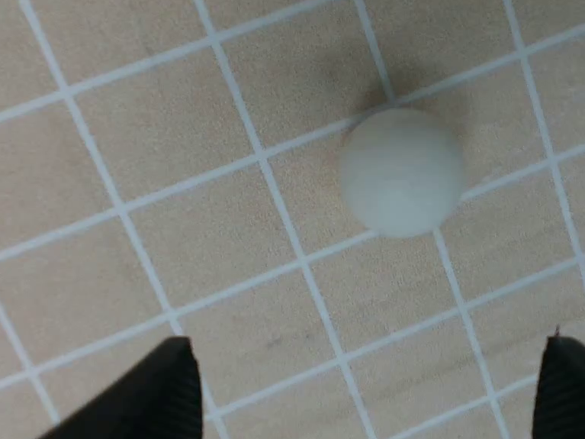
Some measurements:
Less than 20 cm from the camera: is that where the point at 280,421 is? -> No.
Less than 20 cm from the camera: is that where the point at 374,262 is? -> No.
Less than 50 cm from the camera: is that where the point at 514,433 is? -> Yes.
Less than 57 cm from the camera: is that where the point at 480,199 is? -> Yes.
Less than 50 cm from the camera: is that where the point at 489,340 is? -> Yes.
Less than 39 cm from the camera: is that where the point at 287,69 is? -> Yes.
